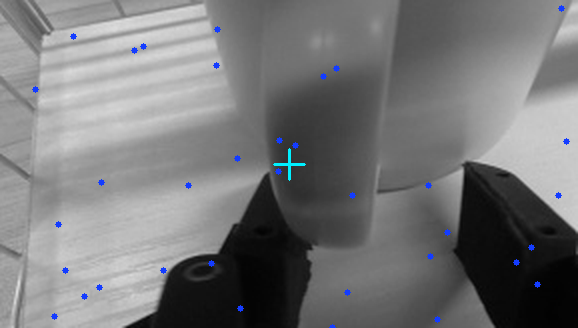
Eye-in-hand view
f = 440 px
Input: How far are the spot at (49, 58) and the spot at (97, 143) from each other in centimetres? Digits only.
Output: 4.2
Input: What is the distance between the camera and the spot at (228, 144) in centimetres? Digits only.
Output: 12.9
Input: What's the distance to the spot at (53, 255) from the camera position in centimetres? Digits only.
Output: 11.8
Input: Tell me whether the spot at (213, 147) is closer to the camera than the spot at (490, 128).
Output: No.
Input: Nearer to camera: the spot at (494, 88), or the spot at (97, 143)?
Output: spot at (494, 88)
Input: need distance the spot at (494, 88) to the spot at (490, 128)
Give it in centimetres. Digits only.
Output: 1.6
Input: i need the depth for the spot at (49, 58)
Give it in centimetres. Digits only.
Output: 15.5
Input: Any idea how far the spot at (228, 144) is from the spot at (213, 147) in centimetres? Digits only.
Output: 0.5
